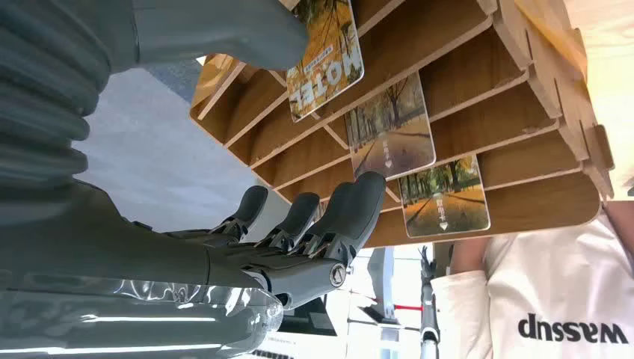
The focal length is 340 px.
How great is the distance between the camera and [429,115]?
0.493 feet
